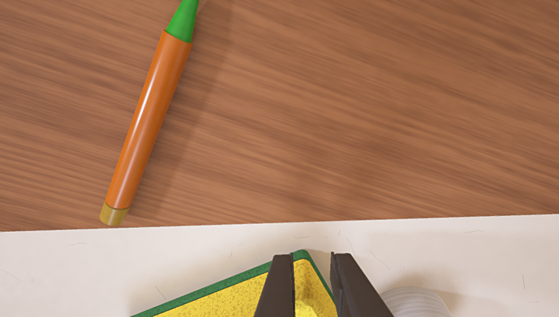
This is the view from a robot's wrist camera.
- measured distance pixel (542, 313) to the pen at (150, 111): 0.234 m
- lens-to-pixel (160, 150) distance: 0.121 m
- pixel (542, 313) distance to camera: 0.160 m
